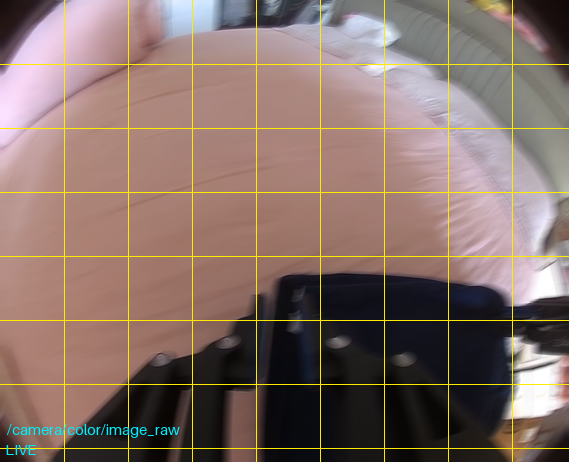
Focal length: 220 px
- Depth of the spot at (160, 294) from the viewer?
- 5.5 inches.
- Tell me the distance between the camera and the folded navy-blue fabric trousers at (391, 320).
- 6.0 inches.
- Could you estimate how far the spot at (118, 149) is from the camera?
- 8.1 inches.
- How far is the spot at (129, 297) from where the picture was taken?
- 5.3 inches.
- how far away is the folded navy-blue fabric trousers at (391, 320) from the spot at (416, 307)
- 1.2 inches.
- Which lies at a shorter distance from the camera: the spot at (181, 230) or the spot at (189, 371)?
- The spot at (189, 371).
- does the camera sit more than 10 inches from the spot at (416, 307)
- No.
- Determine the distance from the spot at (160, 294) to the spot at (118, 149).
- 8.2 inches.
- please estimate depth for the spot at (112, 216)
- 6.4 inches.
